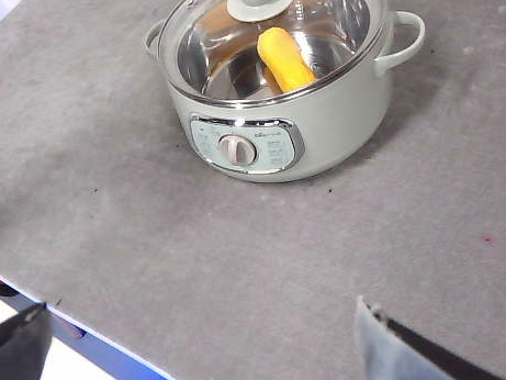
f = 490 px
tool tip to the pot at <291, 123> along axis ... 0.349 m.
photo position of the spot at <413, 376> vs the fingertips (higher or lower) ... Lower.
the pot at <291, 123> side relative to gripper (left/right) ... Right.
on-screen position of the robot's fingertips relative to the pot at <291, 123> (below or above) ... Below.
